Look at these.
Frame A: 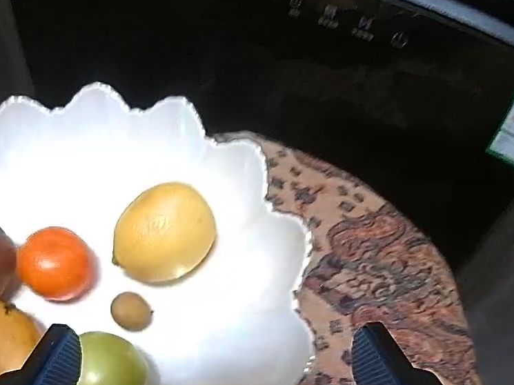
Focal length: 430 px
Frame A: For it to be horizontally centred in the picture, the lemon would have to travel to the right.
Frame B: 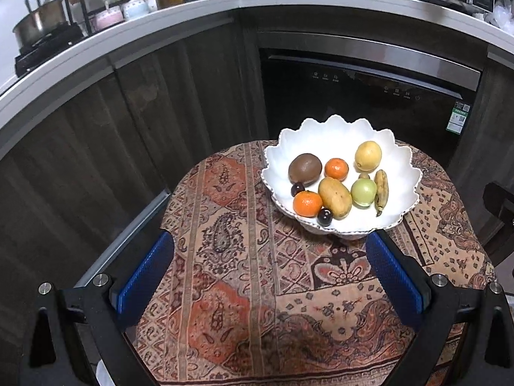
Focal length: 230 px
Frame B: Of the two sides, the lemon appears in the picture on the right.
